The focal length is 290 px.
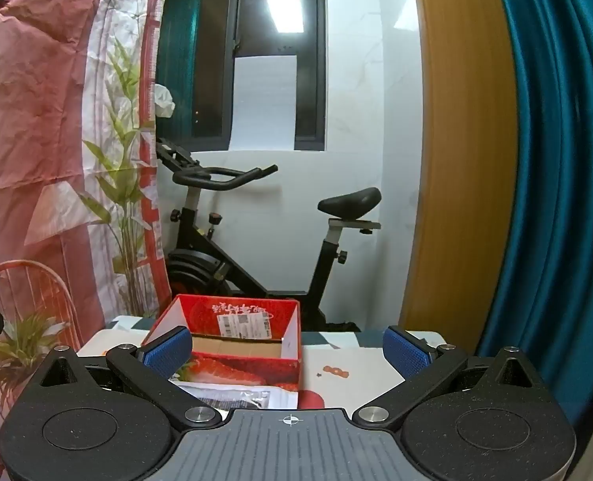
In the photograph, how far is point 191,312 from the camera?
69.7 centimetres

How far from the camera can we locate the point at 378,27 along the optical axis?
3.666 feet

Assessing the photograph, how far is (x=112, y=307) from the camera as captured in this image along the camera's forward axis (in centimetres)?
75.5

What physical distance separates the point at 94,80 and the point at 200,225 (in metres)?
0.89

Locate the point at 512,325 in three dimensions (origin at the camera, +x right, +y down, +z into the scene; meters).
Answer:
(0.710, 0.265, 0.745)

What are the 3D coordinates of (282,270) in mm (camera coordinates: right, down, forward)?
(-68, 150, 1463)

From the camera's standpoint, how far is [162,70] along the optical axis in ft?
4.66

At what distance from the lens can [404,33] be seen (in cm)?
82.0

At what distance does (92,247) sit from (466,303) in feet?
3.70

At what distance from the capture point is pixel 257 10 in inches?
49.77

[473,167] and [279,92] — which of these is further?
[279,92]

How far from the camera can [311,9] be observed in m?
1.25

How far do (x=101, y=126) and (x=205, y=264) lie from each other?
692 millimetres

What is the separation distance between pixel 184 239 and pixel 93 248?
1.658ft

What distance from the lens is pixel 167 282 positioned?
1089 mm

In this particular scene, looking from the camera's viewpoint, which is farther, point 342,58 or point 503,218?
point 342,58

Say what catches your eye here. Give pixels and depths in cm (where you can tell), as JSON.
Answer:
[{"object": "exercise bike", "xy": [230, 263], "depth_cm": 118.6}, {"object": "teal curtain", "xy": [557, 179]}, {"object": "silvery plastic packet", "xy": [238, 396], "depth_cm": 45.7}, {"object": "open red strawberry box", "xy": [238, 326], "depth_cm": 70.3}, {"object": "table", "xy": [361, 370], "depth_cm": 62.7}, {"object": "wooden panel", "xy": [459, 160], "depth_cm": 71.1}]

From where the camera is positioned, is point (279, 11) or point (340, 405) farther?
point (279, 11)
